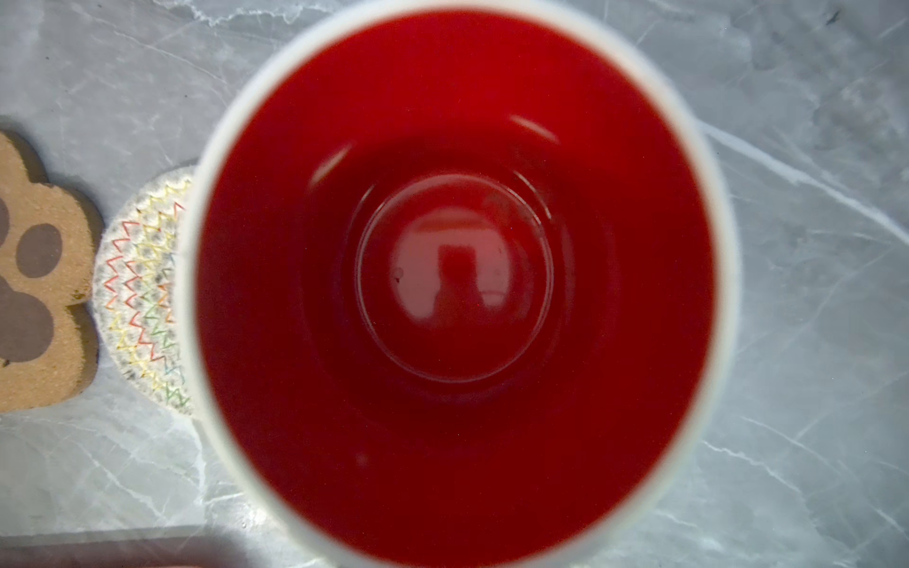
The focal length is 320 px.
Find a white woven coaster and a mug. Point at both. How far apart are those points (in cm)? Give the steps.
White woven coaster: pixel (134, 263), depth ≈ 14.1 cm
Mug: pixel (456, 294), depth ≈ 13.0 cm
Difference across the image ≈ 14.2 cm
Depth difference = 14.1 - 13.0 = 1.1 cm
Total distance = √(difference across the image² + depth difference²) = √(14.2² + 1.1²) = 14.2 cm
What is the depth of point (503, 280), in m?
0.128
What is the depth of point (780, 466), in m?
0.142
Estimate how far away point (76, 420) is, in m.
0.152
